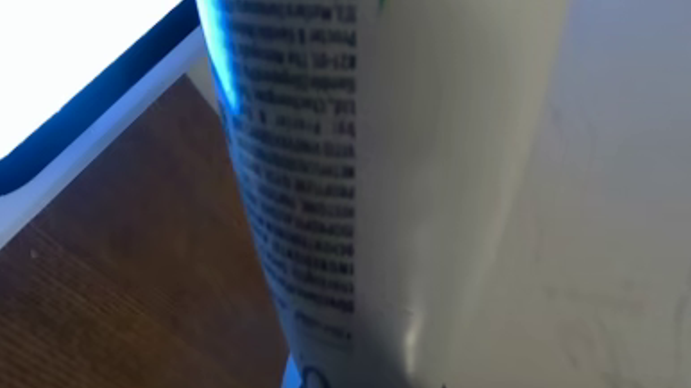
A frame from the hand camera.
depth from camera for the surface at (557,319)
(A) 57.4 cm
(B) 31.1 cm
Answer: B
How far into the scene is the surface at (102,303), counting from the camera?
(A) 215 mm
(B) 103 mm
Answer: A
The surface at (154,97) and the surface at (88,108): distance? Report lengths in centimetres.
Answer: 1.7 cm.
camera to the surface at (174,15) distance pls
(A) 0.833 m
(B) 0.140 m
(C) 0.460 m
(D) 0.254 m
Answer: B
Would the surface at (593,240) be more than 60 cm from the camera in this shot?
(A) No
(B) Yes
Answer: A
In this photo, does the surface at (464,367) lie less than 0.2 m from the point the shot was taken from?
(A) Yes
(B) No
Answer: B
